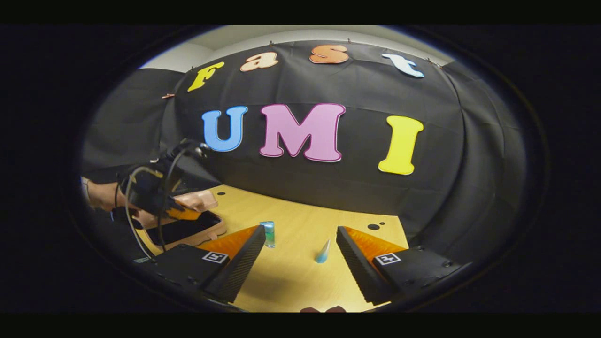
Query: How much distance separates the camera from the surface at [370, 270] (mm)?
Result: Looks like 62 mm.
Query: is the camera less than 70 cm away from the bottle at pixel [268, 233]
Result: Yep.
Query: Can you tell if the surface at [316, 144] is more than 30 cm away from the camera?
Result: Yep.
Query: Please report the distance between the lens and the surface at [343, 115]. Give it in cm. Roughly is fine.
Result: Depth: 50 cm.
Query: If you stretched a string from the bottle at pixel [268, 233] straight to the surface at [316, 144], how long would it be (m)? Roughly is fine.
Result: They're about 0.43 m apart.
